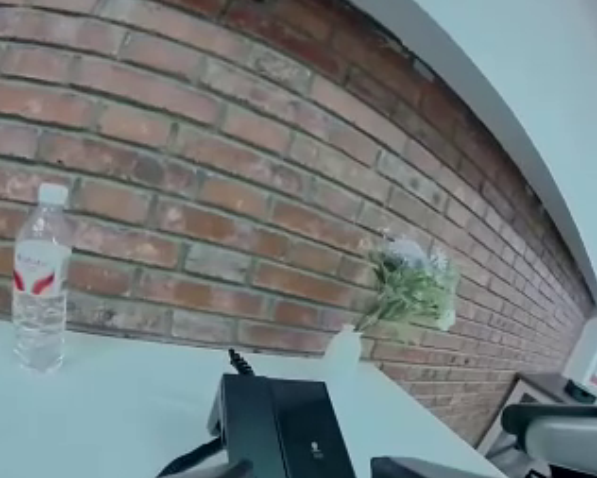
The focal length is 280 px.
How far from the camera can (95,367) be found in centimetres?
32.8

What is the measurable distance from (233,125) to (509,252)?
95.4 centimetres

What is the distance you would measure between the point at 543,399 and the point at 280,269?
5.057ft

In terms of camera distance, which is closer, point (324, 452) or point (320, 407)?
point (324, 452)

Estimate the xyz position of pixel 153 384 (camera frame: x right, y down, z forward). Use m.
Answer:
(-0.207, 0.191, 0.340)

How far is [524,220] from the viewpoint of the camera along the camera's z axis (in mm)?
889

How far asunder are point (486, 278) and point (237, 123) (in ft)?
2.83

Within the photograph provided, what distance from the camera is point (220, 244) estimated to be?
48.6 cm

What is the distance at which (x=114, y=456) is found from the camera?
0.20m

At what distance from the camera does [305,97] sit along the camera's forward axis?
0.52 m

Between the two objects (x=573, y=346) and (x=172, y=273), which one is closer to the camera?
(x=172, y=273)

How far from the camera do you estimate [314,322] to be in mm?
583

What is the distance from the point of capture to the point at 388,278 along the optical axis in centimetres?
45.5

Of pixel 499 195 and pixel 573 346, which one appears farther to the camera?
pixel 573 346

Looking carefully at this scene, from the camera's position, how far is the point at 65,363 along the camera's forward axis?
0.31 m

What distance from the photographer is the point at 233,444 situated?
0.18 m

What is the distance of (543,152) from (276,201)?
2.320 feet

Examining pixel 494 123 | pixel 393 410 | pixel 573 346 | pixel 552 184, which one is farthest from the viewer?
pixel 573 346

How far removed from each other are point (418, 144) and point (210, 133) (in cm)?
44.2

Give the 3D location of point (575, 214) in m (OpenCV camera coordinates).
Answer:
(0.970, -0.157, 0.798)

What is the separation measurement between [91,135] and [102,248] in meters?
0.17

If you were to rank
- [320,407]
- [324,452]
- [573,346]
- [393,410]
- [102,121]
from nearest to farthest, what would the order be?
[324,452]
[320,407]
[102,121]
[393,410]
[573,346]

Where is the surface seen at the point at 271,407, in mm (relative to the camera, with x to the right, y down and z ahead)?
(-27, 152, 230)
